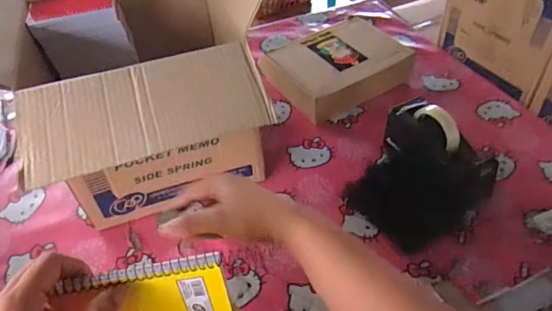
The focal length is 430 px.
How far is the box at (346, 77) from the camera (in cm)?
96.1
